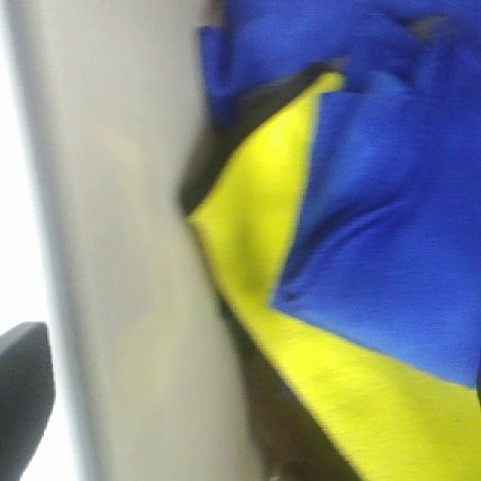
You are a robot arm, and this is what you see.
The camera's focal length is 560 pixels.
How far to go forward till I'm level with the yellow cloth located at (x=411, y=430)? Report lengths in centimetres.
8.6

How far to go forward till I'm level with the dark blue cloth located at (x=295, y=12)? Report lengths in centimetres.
20.9

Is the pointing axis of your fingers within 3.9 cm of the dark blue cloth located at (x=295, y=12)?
No

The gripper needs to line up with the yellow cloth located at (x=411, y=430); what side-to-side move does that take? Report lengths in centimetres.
right: 6.5

